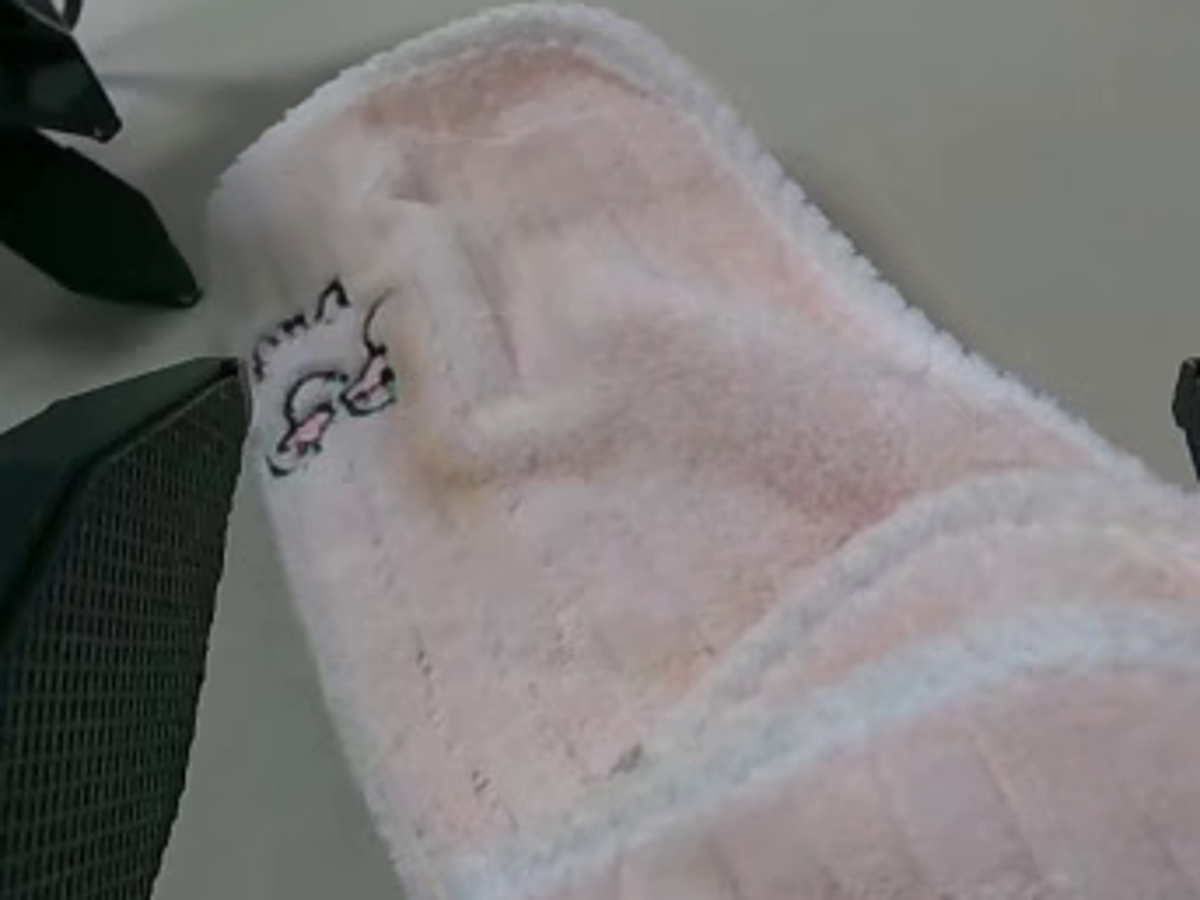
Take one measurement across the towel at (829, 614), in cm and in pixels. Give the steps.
Real size ≈ 11.3 cm
Edges: (375, 813), (1148, 475)
Size in the image = √((1148 - 375)² + (813 - 475)²) = 844 px
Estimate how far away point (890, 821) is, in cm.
15.0
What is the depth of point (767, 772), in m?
0.16
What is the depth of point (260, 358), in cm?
26.5
